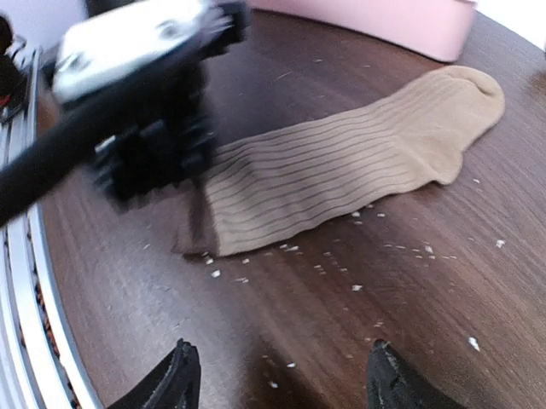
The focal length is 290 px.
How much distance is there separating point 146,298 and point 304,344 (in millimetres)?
91

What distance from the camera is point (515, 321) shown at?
0.394 ft

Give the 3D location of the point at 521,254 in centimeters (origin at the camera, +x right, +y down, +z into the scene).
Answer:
(16.1, 3.4, 14.1)

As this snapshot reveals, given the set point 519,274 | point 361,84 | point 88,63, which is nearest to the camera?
point 88,63

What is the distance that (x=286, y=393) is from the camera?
118 mm

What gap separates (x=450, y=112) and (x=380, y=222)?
0.128 meters

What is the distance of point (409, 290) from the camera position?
5.51 inches

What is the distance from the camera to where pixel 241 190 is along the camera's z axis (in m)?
0.180

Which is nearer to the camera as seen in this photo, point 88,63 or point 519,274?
point 88,63

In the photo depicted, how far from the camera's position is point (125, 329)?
0.451ft

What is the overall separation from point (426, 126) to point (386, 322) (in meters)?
0.153

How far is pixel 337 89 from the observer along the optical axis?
230 millimetres

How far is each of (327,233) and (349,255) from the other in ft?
0.058

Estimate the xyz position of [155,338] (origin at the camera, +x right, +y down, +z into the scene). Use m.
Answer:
(-0.066, 0.073, 0.135)

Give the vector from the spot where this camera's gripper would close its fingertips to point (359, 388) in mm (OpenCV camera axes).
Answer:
(38, 35, 24)

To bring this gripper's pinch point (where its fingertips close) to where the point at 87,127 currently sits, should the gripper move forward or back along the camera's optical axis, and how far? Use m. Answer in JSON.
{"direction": "back", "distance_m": 0.045}

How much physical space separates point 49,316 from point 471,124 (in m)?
0.348

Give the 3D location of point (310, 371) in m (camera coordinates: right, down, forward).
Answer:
(0.016, 0.082, 0.123)

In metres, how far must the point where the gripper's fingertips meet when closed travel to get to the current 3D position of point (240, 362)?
0.048

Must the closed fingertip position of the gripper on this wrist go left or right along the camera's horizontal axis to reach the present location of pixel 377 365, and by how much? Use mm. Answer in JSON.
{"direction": "right", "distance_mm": 32}

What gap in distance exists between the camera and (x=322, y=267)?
0.496 feet

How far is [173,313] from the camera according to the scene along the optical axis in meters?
0.142

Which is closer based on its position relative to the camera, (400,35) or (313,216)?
(313,216)

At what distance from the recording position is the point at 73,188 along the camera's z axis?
0.641 ft

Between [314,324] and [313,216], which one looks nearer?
[314,324]

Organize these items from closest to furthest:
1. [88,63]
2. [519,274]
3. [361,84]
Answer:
[88,63] → [519,274] → [361,84]

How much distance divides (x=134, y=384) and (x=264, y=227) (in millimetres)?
117
